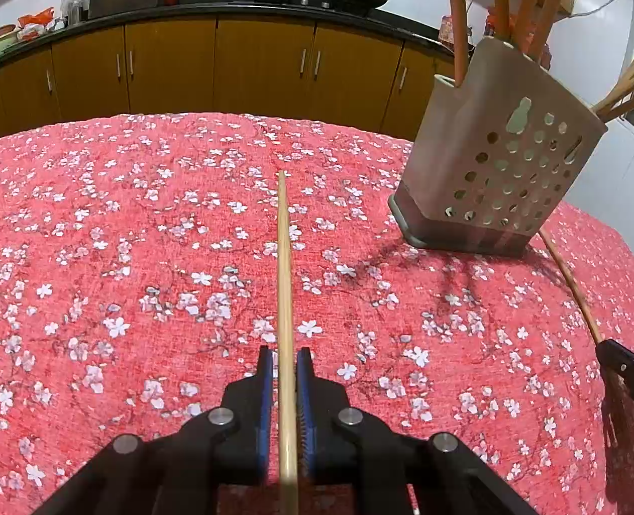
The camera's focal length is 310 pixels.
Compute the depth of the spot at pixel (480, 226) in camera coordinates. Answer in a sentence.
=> Its depth is about 7.8 inches.
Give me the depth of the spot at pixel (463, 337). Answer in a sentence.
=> The depth is 6.1 inches.
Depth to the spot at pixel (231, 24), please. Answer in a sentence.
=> The spot at pixel (231, 24) sits about 35.3 inches away.
